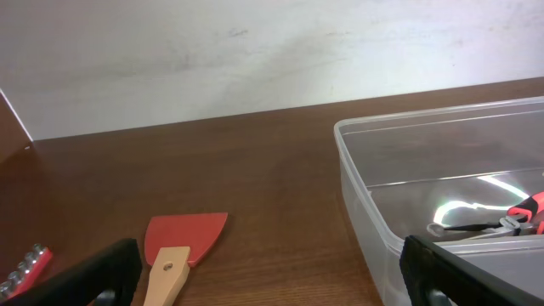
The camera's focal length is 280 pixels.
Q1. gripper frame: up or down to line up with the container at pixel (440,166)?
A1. down

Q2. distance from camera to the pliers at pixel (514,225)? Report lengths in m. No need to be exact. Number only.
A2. 0.27

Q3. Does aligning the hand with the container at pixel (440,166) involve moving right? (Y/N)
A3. Y.

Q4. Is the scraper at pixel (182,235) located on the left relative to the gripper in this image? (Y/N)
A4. Y.

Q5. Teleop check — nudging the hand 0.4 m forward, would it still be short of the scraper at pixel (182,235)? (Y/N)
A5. N.

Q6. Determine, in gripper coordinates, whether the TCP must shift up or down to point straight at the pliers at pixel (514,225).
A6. down

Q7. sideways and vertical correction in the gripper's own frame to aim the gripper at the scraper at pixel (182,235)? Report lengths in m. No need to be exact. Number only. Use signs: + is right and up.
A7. [-0.10, -0.15]

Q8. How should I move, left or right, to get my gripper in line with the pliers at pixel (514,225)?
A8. right

